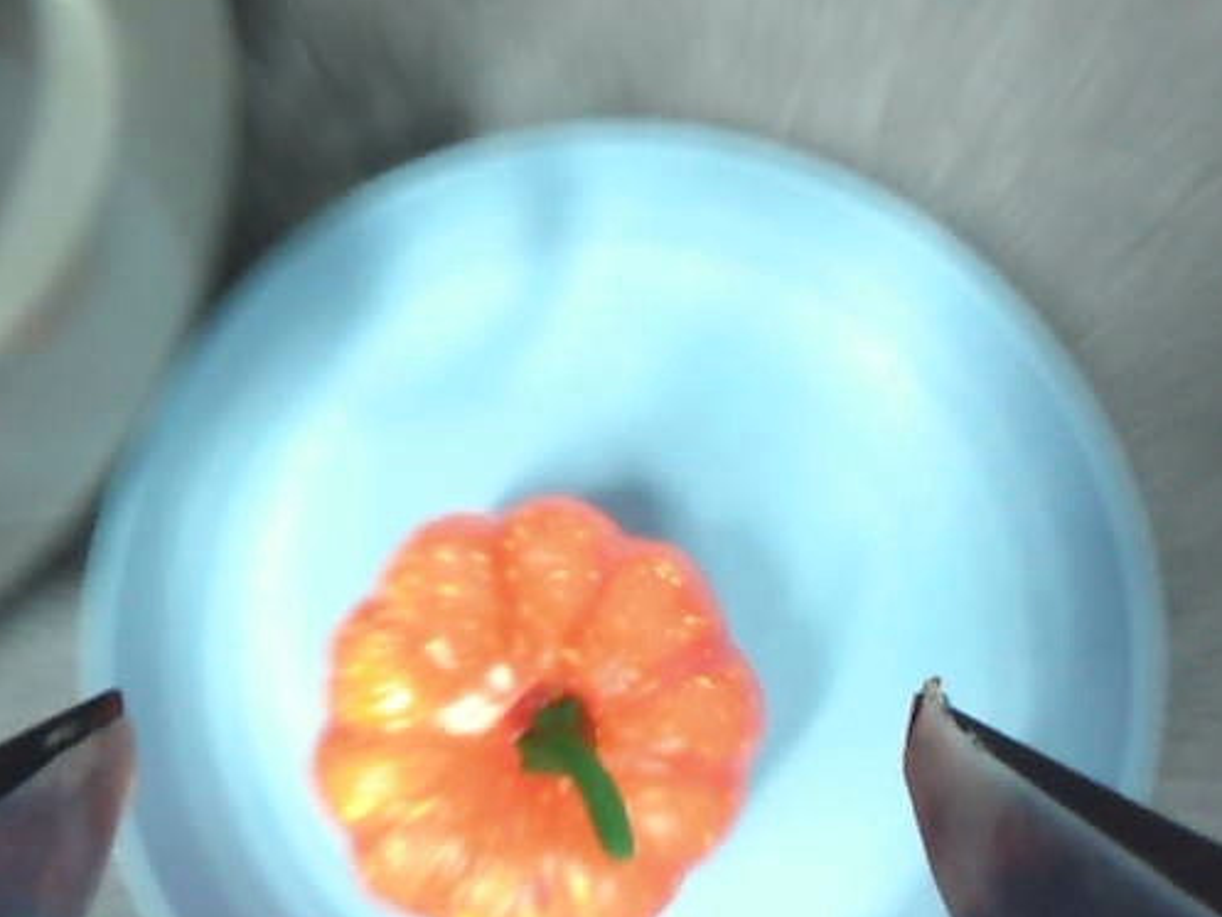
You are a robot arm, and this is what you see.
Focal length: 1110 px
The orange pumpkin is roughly seven centimetres across.
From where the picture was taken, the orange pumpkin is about seventeen centimetres away.
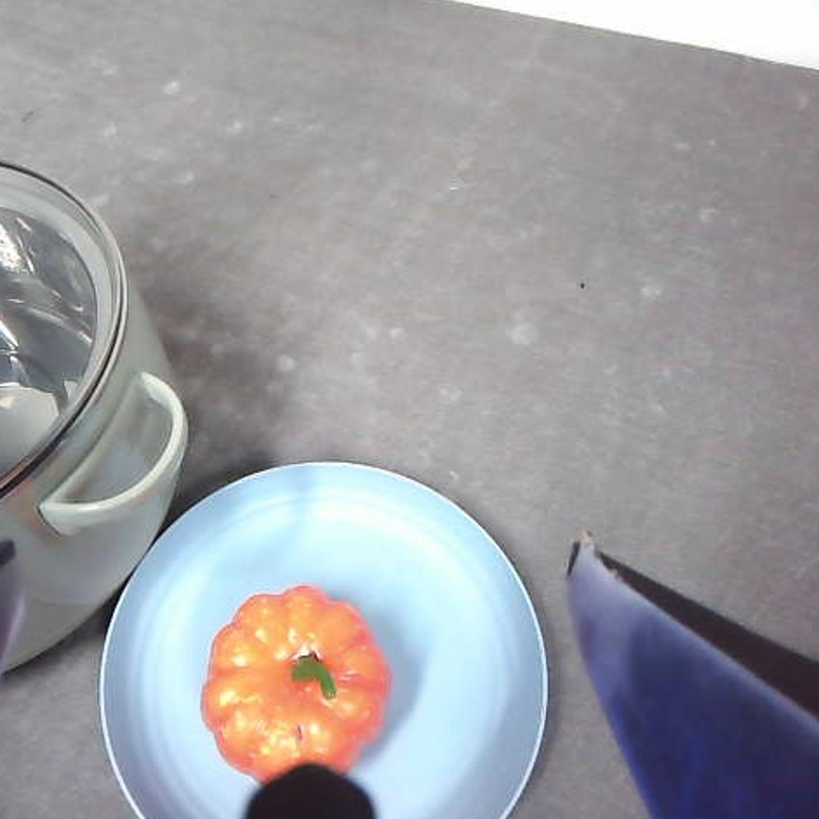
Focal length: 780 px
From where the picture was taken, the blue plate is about forty centimetres away.
